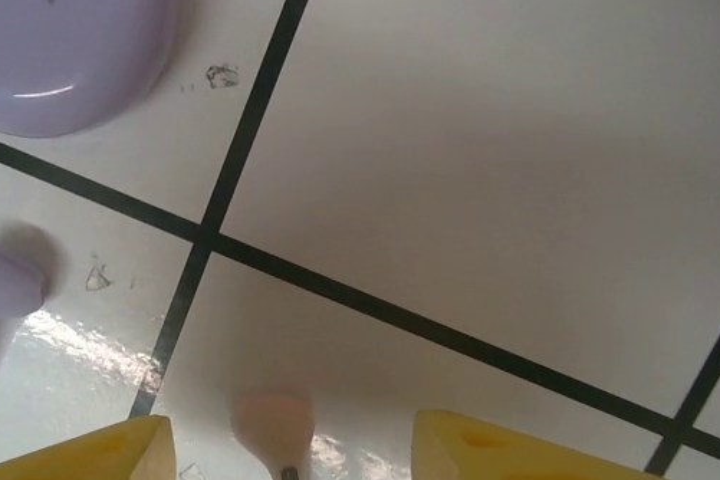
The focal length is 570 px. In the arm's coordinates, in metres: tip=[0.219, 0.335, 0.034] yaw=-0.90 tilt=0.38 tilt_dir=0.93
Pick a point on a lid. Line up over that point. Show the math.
Lid: at (32, 7)
Where the gripper would land: (302, 391)
Gap right in the image ≈ -0.041 m
Gap up in the image ≈ 0.072 m
Image right, in the arm's axes = (cos(yaw), sin(yaw)) = (cos(-0.90), sin(-0.90)) = (0.622, -0.783)
Image up, in the arm's axes = (-sin(yaw), cos(yaw)) = (0.783, 0.622)
Move = gap right × image right + gap up × image up = -0.041 × (0.622, -0.783) + 0.072 × (0.783, 0.622) = (0.031, 0.077) m
New position = tip + move = (0.219, 0.335) + (0.031, 0.077) = (0.250, 0.412) m
Length of the move = √(0.031² + 0.077²) = 0.083 m
Lined up before moving (within 0.02 m)? 0.083 ≥ 0.02, so no
